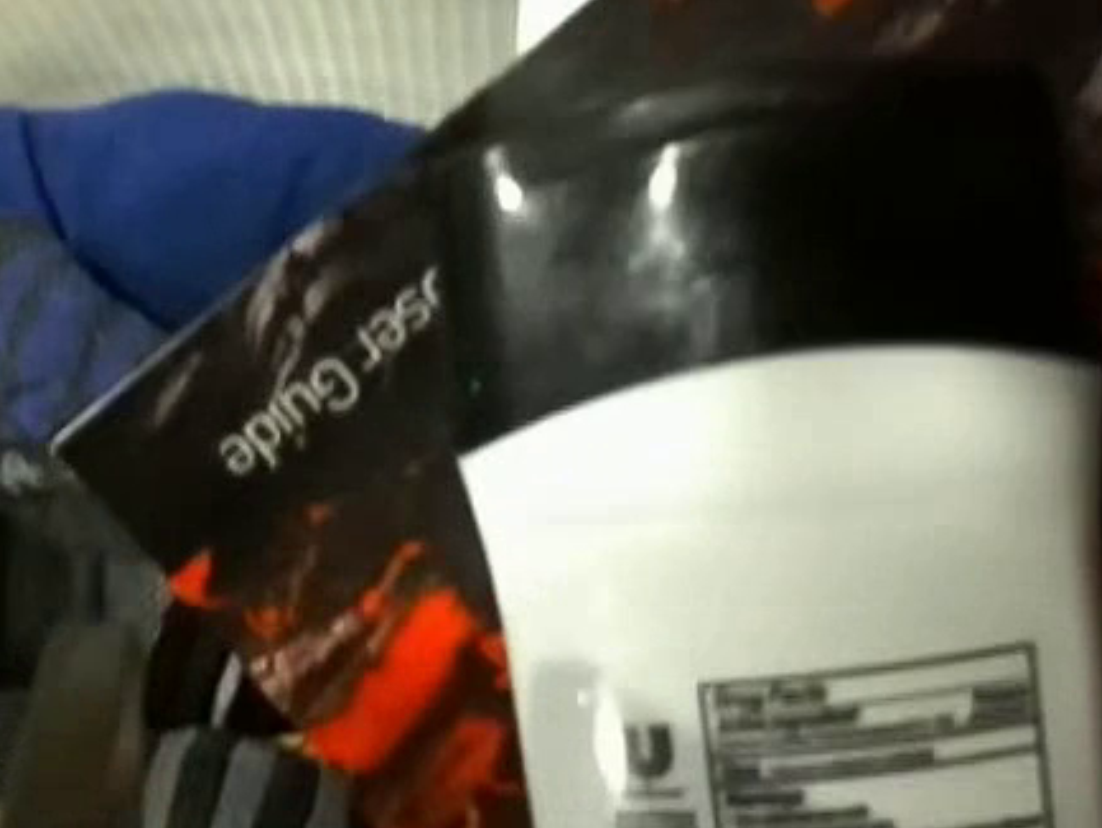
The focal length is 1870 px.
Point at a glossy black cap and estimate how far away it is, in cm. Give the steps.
Pixel: (762, 212)
Edges: (443, 284), (1064, 189)
Span in the image = sqrt((1064 - 443)^2 + (284 - 189)^2) = 628 px
True span: about 6.5 cm
Depth = focal length * true span / span in the image = 1870 * 6.5 / 628 = 19.4 cm
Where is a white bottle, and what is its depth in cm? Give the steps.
Pixel: (774, 378)
Edges: (505, 622), (1097, 578)
Span in the image = sqrt((1097 - 505)^2 + (622 - 578)^2) = 594 px
True span: about 6.1 cm
Depth = focal length * true span / span in the image = 1870 * 6.1 / 594 = 19.2 cm
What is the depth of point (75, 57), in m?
0.381
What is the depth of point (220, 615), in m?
0.227
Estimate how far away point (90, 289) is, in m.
0.334
